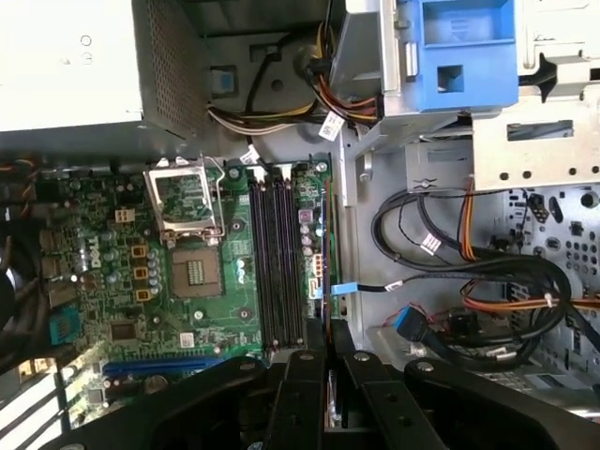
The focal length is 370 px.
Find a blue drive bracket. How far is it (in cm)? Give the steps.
Pixel: (463, 39)
Endpoints: (411, 55), (516, 55)
Size in the image = 516 − 411 = 105 px
Actual size ≈ 4.2 cm
Distance = focal length × actual size / size in the image = 370 × 4.2 / 105 = 14.8 cm
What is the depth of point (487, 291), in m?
0.325
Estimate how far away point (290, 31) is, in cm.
30.1
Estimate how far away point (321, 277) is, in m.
0.304
